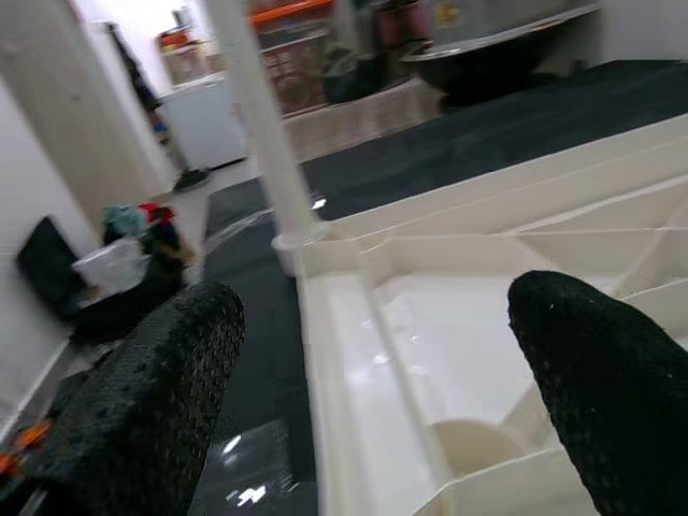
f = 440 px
Which is further into the scene, the round socket at (473, 441) or the point at (344, 251)?
Answer: the point at (344, 251)
Does the camera see the point at (307, 56) at a greater distance than the point at (632, 329)? (yes/no)
Answer: yes
Quick one: the point at (528, 46) nearer the lens than the point at (535, 440)? (yes/no)
Answer: no
Along the viewing direction, how far away is the point at (591, 329)?
Answer: around 7.4 centimetres
